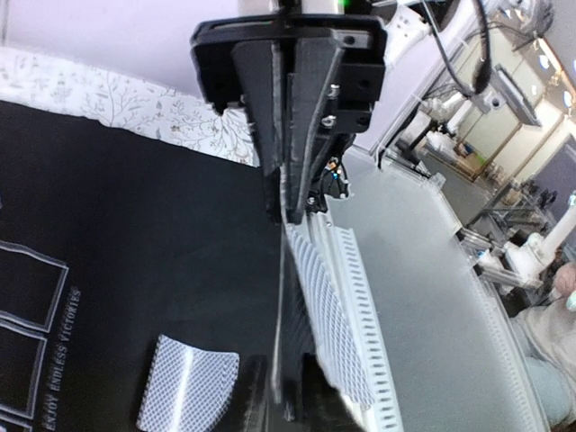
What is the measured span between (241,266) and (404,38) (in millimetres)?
394

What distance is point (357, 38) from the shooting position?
0.133 metres

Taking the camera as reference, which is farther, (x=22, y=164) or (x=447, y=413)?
(x=447, y=413)

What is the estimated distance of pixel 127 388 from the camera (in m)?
0.199

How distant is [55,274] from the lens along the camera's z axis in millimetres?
229

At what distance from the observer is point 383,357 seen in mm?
339

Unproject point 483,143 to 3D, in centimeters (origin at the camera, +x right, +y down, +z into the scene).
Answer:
(304.7, -105.5, 395.3)

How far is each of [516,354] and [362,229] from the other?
1.487 ft

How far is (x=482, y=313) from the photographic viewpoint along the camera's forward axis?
51.6 cm

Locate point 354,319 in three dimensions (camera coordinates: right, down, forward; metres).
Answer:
(0.087, 0.135, 0.363)

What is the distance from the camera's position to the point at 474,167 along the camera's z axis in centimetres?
410.0

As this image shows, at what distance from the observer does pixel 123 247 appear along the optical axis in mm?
289

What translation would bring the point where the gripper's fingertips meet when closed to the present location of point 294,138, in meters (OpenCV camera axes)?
(0.003, -0.080, 0.019)

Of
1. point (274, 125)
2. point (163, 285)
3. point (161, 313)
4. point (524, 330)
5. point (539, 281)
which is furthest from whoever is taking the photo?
point (539, 281)

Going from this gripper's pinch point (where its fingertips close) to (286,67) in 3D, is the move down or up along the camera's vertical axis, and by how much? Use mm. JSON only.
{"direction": "up", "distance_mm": 116}

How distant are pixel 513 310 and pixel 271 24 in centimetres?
94.0

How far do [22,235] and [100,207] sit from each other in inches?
3.86

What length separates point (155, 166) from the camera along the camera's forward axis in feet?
1.287

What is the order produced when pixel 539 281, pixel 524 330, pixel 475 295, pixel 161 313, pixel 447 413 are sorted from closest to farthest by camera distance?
pixel 161 313 < pixel 447 413 < pixel 475 295 < pixel 524 330 < pixel 539 281

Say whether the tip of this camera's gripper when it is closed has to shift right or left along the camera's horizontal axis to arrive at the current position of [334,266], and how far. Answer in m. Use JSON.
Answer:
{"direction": "right", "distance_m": 0.068}

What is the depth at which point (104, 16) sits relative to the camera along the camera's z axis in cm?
48.1

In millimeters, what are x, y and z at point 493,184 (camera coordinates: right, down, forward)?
(3284, -431, 4058)

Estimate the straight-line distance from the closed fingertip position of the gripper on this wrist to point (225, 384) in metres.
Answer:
0.163

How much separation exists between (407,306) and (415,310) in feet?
0.057

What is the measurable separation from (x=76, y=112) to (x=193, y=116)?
0.214 metres

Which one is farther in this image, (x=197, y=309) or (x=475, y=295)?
(x=475, y=295)

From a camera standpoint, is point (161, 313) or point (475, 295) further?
point (475, 295)
